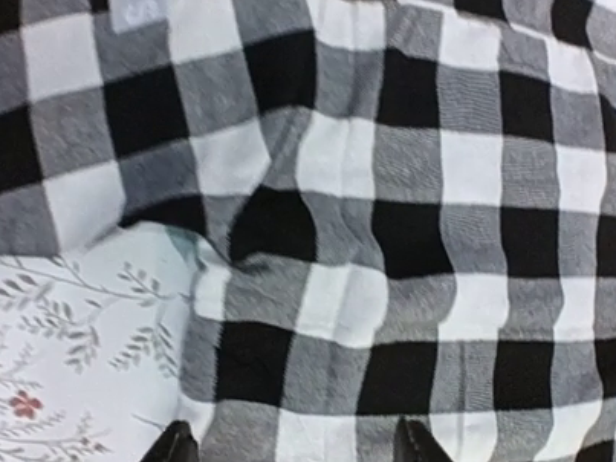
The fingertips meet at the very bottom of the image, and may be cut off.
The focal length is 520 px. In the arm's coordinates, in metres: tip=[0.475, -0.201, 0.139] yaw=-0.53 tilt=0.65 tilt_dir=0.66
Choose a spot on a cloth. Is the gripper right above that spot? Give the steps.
Cloth: at (430, 109)
Spot straight below the gripper: (218, 344)
Gap right in the image ≈ 0.111 m
Gap up in the image ≈ 0.114 m
Image right, in the arm's axes = (cos(yaw), sin(yaw)) = (cos(-0.53), sin(-0.53)) = (0.863, -0.506)
Image up, in the arm's axes = (-sin(yaw), cos(yaw)) = (0.506, 0.863)
Move = gap right · image right + gap up · image up = 0.111 · (0.863, -0.506) + 0.114 · (0.506, 0.863) = (0.153, 0.042) m
New position = tip + move = (0.475, -0.201) + (0.153, 0.042) = (0.628, -0.159) m
Length of the move = √(0.153² + 0.042²) = 0.159 m
Lined up (within 0.02 m)? 0.159 ≥ 0.02, so no
